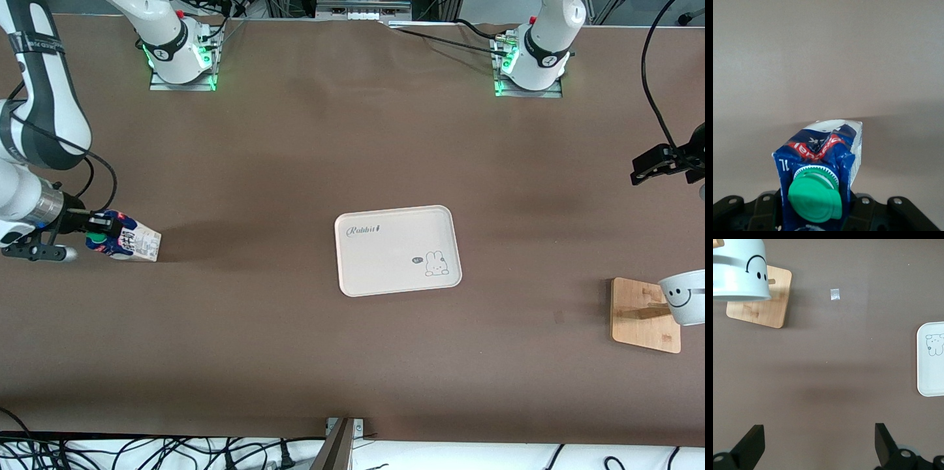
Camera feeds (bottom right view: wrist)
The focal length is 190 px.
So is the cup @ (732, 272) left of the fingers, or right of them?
Confirmed: left.
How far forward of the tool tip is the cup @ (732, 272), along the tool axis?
About 8.9 cm along the axis.
